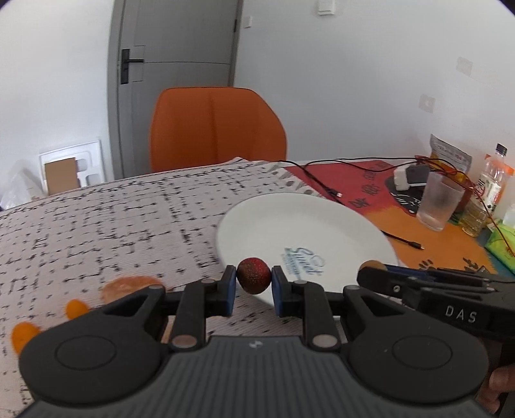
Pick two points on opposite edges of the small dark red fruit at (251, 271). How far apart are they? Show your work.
Actual size ~ 2.4 cm
Edges: (245, 258), (262, 292)
Apparent size = sqrt((262 - 245)**2 + (292 - 258)**2) = 38 px
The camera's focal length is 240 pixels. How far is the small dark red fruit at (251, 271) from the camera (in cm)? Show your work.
Depth = focal length * actual size / apparent size = 240 * 2.4 / 38 = 15.2 cm
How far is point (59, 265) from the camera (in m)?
0.205
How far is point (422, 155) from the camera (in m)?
0.633
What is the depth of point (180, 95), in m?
0.630
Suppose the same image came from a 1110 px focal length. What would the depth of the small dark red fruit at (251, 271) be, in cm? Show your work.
Depth = focal length * actual size / apparent size = 1110 * 2.4 / 38 = 70.1 cm
